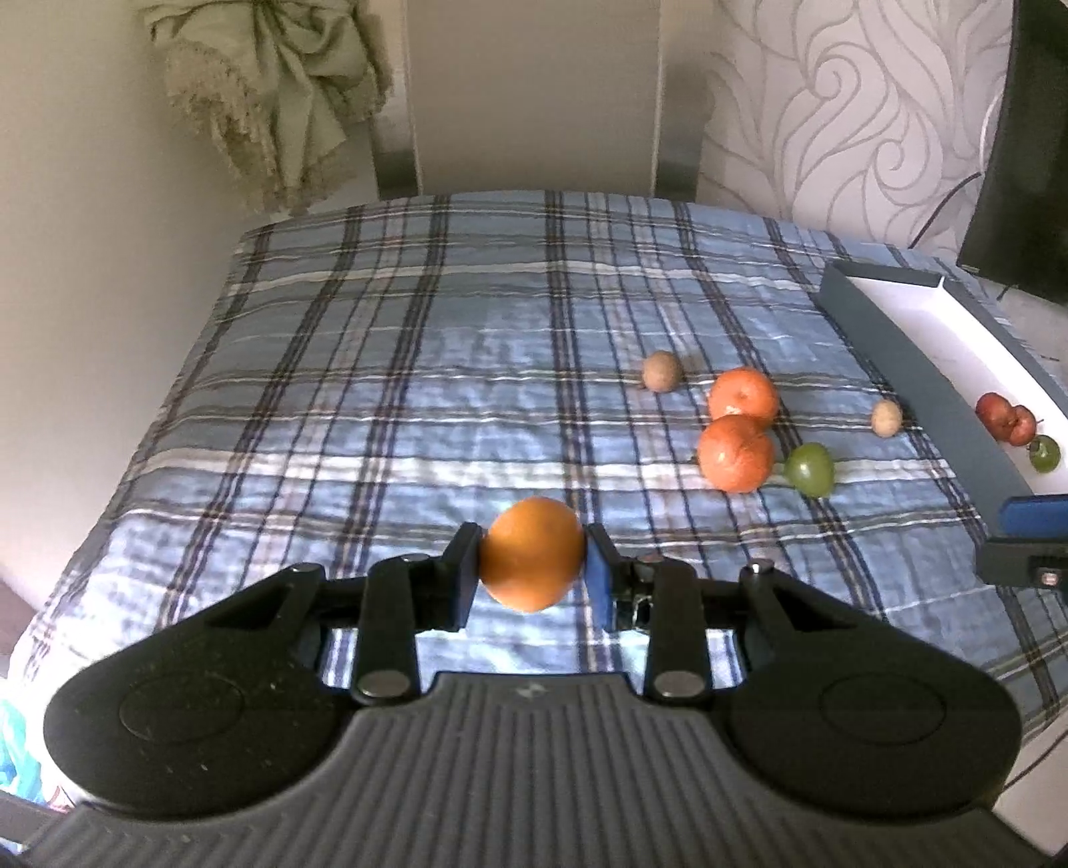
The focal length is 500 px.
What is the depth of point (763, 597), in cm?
8.1
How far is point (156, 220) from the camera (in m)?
0.342
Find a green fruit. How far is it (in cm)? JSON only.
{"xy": [810, 465], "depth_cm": 22.7}
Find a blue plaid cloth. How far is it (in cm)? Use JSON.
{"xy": [394, 372], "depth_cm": 31.1}
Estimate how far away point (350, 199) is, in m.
0.549
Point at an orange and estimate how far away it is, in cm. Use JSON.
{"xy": [532, 553], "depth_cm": 13.5}
